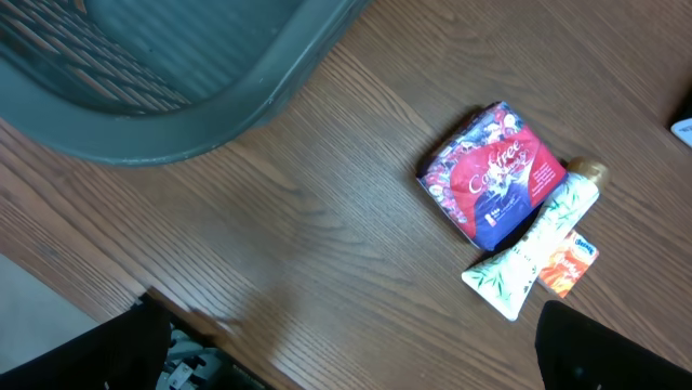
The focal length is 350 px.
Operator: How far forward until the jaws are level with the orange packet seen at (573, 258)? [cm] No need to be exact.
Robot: roughly 28cm
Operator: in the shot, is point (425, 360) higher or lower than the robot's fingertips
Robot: lower
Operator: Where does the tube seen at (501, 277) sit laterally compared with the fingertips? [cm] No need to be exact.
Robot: right 18cm
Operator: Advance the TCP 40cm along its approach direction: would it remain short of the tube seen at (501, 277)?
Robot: no
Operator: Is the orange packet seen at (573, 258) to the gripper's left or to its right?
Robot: right
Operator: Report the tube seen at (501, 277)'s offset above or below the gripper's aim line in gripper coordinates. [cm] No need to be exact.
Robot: down 19cm
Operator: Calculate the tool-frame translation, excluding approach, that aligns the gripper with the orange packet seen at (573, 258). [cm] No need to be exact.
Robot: right 28cm; down 18cm
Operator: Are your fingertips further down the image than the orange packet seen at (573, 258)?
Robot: yes
